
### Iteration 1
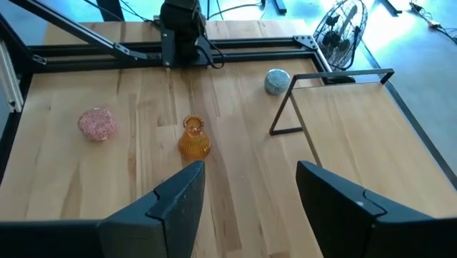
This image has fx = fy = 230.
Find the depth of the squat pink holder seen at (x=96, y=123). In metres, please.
0.45


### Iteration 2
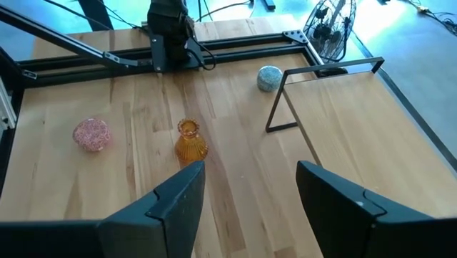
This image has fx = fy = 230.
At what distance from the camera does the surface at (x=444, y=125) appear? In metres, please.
1.68


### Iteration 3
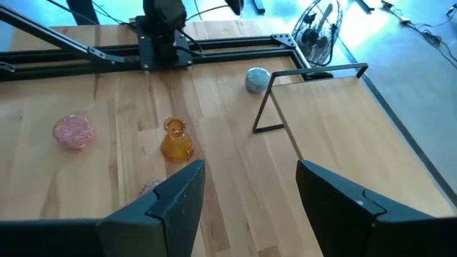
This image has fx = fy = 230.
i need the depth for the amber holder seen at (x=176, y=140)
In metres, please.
0.44

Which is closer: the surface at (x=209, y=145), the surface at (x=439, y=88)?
surface at (x=209, y=145)

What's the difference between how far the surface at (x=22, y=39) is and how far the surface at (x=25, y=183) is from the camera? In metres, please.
0.16


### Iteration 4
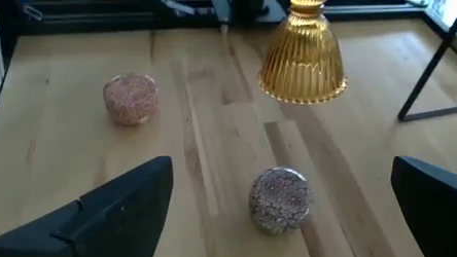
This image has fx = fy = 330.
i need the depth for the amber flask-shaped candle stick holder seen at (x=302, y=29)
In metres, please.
0.23

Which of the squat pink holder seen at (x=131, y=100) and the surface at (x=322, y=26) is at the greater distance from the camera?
squat pink holder seen at (x=131, y=100)

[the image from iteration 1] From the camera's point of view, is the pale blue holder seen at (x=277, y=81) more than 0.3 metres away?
yes


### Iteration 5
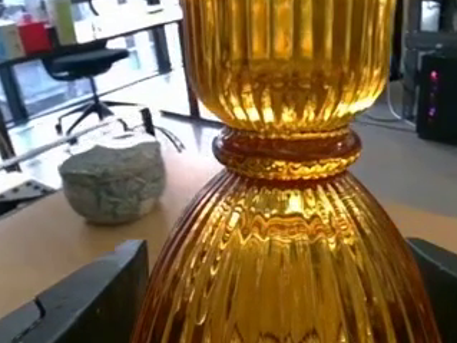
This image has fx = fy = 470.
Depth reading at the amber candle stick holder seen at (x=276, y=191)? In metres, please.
0.08


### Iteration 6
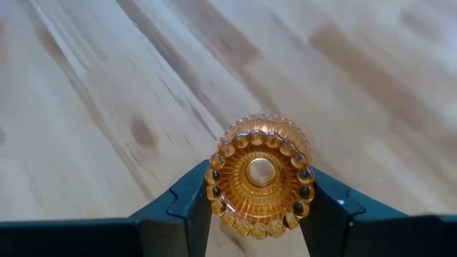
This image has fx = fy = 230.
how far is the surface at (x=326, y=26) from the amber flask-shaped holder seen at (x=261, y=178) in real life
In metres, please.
0.24

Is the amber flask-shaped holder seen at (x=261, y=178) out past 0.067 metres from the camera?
yes

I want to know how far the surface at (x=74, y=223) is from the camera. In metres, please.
0.03

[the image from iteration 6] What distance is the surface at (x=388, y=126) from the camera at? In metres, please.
0.21

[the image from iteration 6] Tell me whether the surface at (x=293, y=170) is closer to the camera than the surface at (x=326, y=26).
yes

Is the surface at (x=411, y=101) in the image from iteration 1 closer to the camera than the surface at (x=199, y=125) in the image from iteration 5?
yes

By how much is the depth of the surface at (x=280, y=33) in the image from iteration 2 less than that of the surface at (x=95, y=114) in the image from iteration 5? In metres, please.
2.83

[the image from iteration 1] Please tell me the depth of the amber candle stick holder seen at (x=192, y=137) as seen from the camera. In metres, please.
0.45

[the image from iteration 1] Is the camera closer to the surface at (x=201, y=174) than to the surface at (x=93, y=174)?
yes

